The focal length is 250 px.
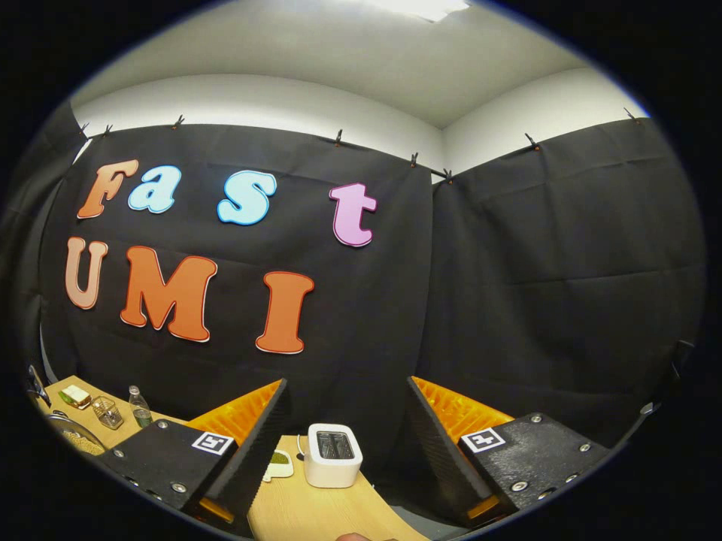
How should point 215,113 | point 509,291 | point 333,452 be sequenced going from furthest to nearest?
point 215,113, point 509,291, point 333,452

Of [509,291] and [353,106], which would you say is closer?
[509,291]

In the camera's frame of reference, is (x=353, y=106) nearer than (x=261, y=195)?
No

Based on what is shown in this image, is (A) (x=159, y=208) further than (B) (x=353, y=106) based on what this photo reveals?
No

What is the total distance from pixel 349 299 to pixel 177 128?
107.0 cm

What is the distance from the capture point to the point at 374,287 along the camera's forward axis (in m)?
0.777

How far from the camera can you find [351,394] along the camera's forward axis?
28.73 inches

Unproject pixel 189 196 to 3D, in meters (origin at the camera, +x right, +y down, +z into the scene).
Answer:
(-0.526, -0.269, 0.574)

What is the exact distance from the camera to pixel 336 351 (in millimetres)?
719

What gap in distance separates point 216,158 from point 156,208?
0.285 metres

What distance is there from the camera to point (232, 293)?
59.6cm

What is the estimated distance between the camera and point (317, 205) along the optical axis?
0.701 metres

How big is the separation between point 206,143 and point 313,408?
1161 millimetres

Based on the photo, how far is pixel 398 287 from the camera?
2.637ft

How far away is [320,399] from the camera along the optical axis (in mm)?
698

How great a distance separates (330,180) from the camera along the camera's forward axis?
73.9cm

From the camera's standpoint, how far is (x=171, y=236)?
534mm

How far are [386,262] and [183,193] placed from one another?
72.9 cm

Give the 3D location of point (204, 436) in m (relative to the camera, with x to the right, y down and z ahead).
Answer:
(-0.063, 0.078, 0.059)

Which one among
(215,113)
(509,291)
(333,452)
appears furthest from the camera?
(215,113)

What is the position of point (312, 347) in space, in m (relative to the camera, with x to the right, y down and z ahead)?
(-0.146, 0.268, 0.689)

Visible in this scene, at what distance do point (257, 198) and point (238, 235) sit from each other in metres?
0.142

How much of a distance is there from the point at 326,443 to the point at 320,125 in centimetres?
218.1
